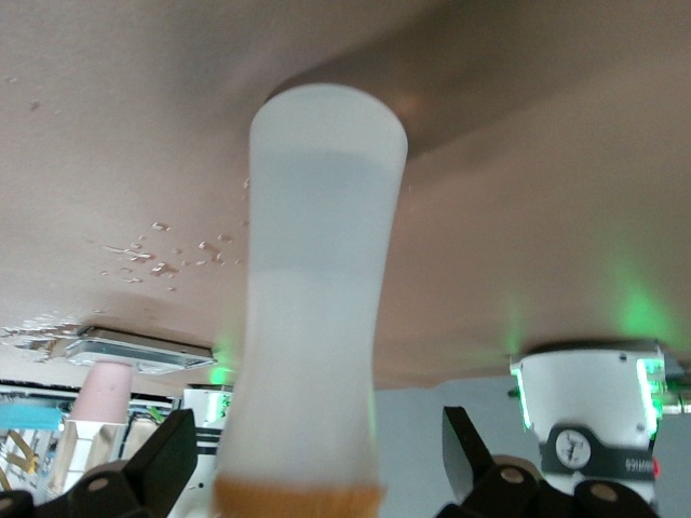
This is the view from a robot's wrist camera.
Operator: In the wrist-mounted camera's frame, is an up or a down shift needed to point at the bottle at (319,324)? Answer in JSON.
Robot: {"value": "up"}
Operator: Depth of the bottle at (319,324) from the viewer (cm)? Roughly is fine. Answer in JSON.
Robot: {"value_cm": 14}
